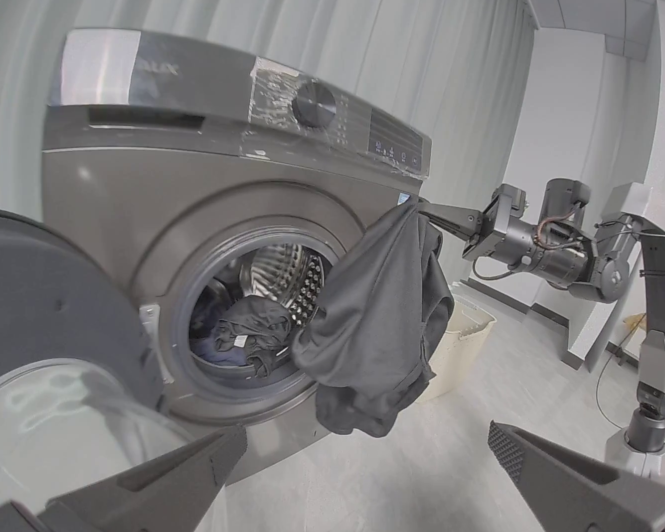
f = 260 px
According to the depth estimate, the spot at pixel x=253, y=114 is 27.4 cm from the camera.
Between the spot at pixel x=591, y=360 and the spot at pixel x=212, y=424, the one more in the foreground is the spot at pixel x=212, y=424.
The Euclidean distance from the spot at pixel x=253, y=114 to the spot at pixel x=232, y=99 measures 3.0 cm.
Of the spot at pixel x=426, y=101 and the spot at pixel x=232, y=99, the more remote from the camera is the spot at pixel x=426, y=101.
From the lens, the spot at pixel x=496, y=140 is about 179.4 cm away.
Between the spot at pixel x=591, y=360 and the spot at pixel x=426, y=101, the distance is 208.3 cm.
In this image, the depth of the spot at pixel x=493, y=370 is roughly 116.0 cm.
